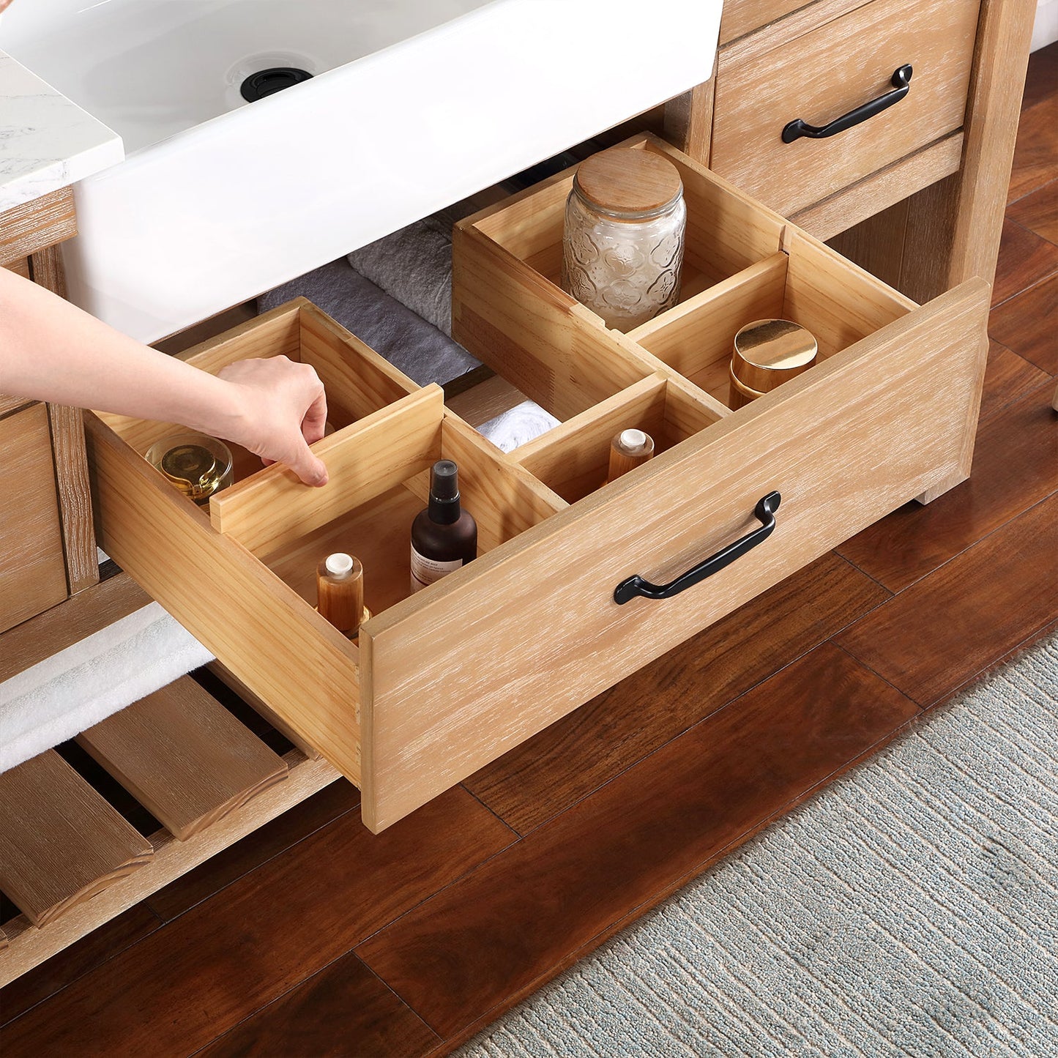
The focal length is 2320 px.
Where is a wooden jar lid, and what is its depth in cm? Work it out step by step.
Location: (629, 180)
Edge pixels: (575, 177), (682, 185)
Span in pixels = √((682 − 575)² + (185 − 177)²) = 107 px
Real span ≈ 10.0 cm
Depth = focal length × real span ÷ span in pixels = 2320 × 10.0 ÷ 107 = 216.8 cm
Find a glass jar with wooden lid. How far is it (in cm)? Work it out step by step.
Location: (625, 236)
Edge pixels: (619, 329), (630, 147)
Span in pixels = √((630 − 619)² + (329 − 147)²) = 182 px
Real span ≈ 17.1 cm
Depth = focal length × real span ÷ span in pixels = 2320 × 17.1 ÷ 182 = 218.0 cm
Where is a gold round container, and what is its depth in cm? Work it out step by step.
Location: (768, 358)
Edge pixels: (728, 401), (804, 328)
Span in pixels = √((804 − 728)² + (401 − 328)²) = 105 px
Real span ≈ 9.7 cm
Depth = focal length × real span ÷ span in pixels = 2320 × 9.7 ÷ 105 = 214.3 cm
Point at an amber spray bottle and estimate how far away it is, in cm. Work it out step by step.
Location: (441, 529)
Edge pixels: (432, 583), (451, 460)
Span in pixels = √((451 − 432)² + (583 − 460)²) = 124 px
Real span ≈ 10.6 cm
Depth = focal length × real span ÷ span in pixels = 2320 × 10.6 ÷ 124 = 198.3 cm
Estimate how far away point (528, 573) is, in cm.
185.0
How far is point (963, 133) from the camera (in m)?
2.535
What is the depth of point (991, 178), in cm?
258.5
